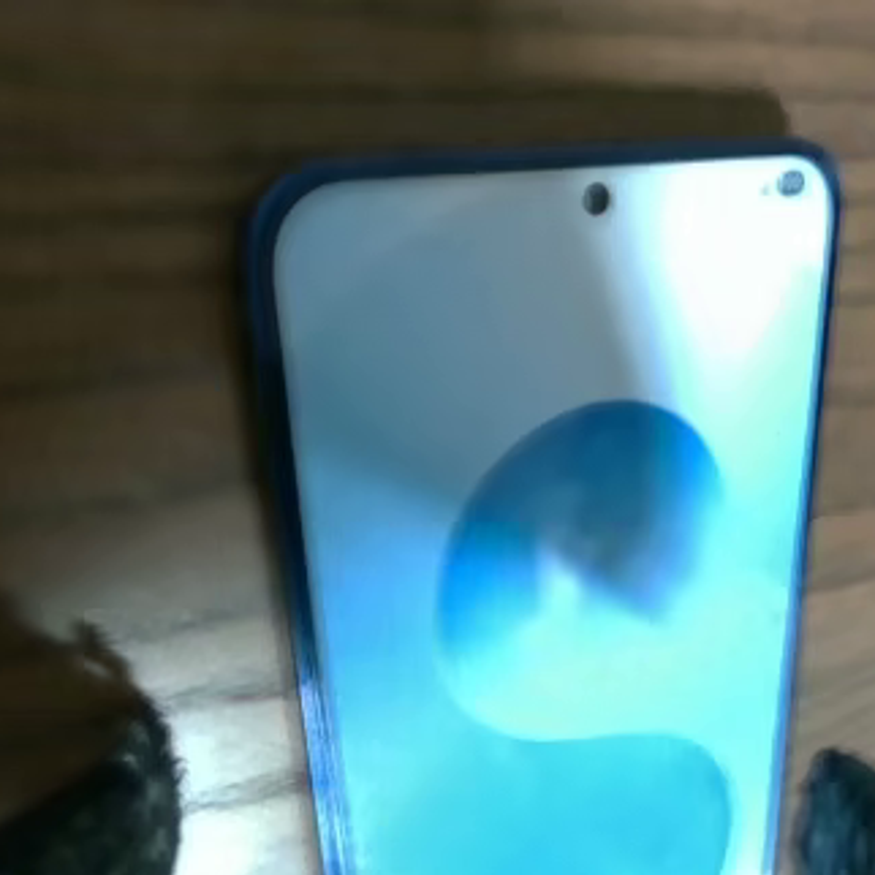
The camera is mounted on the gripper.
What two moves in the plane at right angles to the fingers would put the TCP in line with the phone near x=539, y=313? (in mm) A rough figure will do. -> Right: 7mm, up: 48mm.
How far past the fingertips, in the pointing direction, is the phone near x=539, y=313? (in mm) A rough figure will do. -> 22mm.
